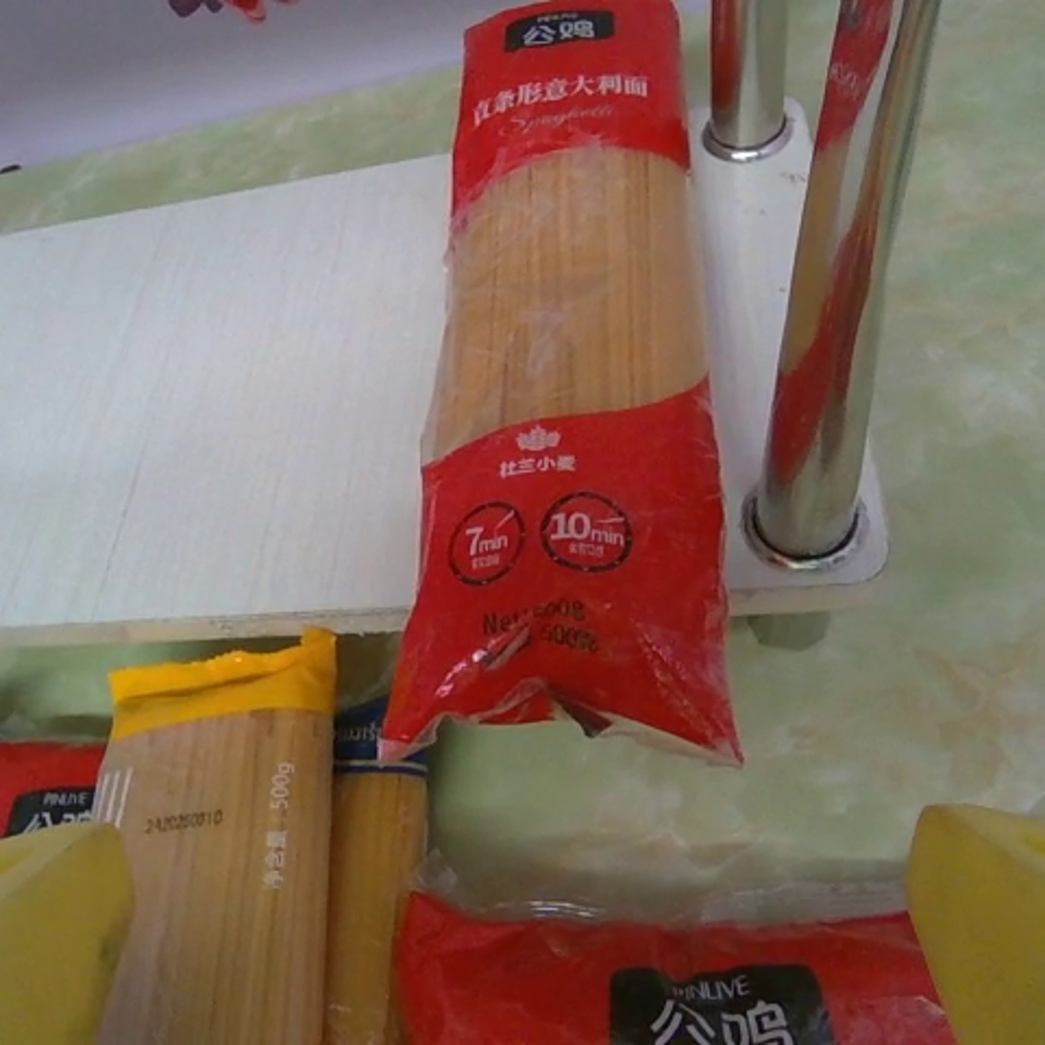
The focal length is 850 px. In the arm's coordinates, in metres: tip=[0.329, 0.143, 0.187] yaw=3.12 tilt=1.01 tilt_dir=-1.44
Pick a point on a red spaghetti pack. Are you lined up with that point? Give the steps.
Red spaghetti pack: at (547, 980)
Going straight down, the gripper lands at: (657, 961)
Offset right in the picture ≈ -0.026 m
Offset up in the picture ≈ -0.004 m
Picture right, in the arm's axes = (cos(yaw), sin(yaw)) = (cos(3.12), sin(3.12)) = (-1.000, 0.022)
Picture up, in the arm's axes = (-sin(yaw), cos(yaw)) = (-0.022, -1.000)
Move = offset right * picture right + offset up * picture up = -0.026 * (-1.000, 0.022) + (-0.004) * (-0.022, -1.000) = (0.026, 0.003) m
Target = tip + move = (0.329, 0.143) + (0.026, 0.003) = (0.355, 0.146) m
Distance to move = sqrt(0.026^2 + 0.003^2) = 0.026 m
Lined up (within 0.02 m)? 0.026 >= 0.02, so no
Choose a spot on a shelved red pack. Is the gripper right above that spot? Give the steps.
Shelved red pack: at (571, 599)
Going straight down, the gripper lands at: (657, 961)
Offset right in the picture ≈ -0.004 m
Offset up in the picture ≈ 0.066 m
Picture right, in the arm's axes = (cos(yaw), sin(yaw)) = (cos(3.12), sin(3.12)) = (-1.000, 0.022)
Picture up, in the arm's axes = (-sin(yaw), cos(yaw)) = (-0.022, -1.000)
Move = offset right * picture right + offset up * picture up = -0.004 * (-1.000, 0.022) + 0.066 * (-0.022, -1.000) = (0.003, -0.066) m
Target = tip + move = (0.329, 0.143) + (0.003, -0.066) = (0.332, 0.077) m
Distance to move = sqrt(0.003^2 + (-0.066)^2) = 0.066 m
Lined up (within 0.02 m)? 0.066 >= 0.02, so no
